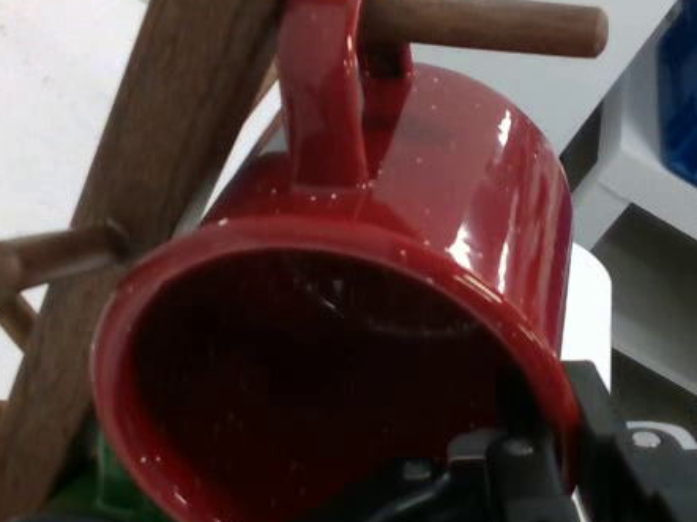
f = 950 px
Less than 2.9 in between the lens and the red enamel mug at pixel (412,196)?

No.

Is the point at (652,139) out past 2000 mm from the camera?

No.

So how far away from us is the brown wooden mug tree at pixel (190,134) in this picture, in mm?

188 mm.

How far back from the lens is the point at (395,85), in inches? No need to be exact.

8 in.

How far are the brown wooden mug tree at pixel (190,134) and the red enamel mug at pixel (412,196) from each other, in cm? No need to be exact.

5 cm.

